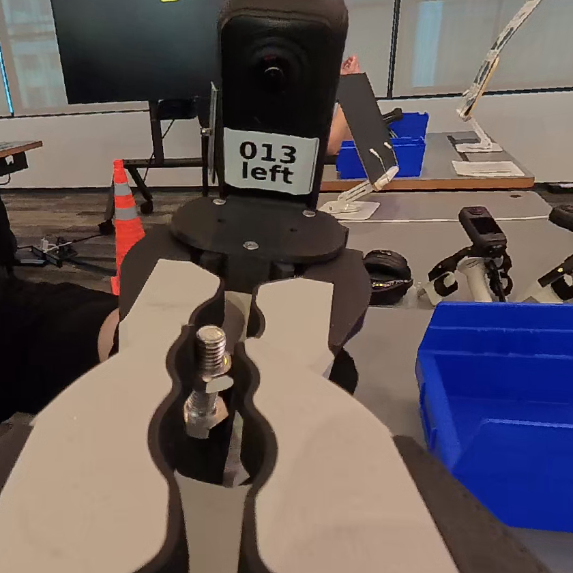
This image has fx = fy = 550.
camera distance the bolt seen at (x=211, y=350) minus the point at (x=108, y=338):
-24 cm
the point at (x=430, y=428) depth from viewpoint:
47 cm
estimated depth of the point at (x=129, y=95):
408 cm
